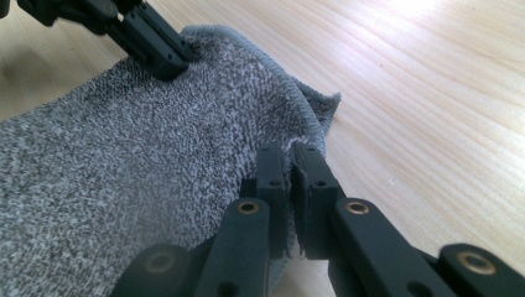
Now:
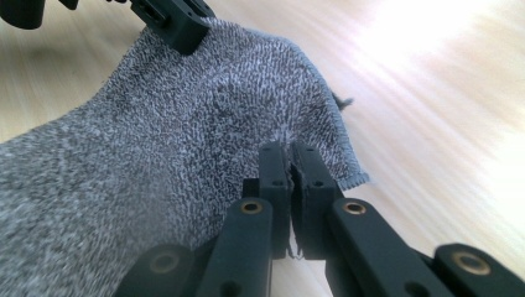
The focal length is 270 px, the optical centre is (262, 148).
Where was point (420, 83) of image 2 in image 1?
[374, 20]
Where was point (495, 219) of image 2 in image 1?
[443, 124]
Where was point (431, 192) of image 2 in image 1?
[382, 107]
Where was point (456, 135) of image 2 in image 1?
[407, 59]
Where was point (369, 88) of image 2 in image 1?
[324, 29]
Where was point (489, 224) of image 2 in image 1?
[437, 128]
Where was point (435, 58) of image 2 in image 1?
out of view
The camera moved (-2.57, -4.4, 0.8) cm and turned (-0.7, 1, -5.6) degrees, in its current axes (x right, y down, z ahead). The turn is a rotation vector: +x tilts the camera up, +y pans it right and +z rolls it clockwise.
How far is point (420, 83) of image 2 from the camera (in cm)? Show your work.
Match in image 1: (374, 20)
Lens distortion: small
With the camera's turn undone = (374, 20) rotated by (0.7, -1, 5.6) degrees = (381, 28)
Shift in y = 28 - 83 = -55 px
Pixels from centre = 28 - 148 = -120 px
Depth = (focal length · move down - pixels from centre · move ahead) / shift = (270 · (-4.4) - (-120) · 0.8) / (-55) = (-1188 - (-96)) / (-55) = -1092 / (-55) = 19.9 cm
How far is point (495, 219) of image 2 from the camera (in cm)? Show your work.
Match in image 1: (443, 124)
Lens distortion: small
With the camera's turn undone = (443, 124) rotated by (0.7, -1, 5.6) degrees = (438, 138)
Shift in y = 138 - 219 = -81 px
Pixels from centre = 138 - 148 = -10 px
Depth = (focal length · move down - pixels from centre · move ahead) / shift = (270 · (-4.4) - (-10) · 0.8) / (-81) = (-1188 - (-8)) / (-81) = -1180 / (-81) = 14.6 cm
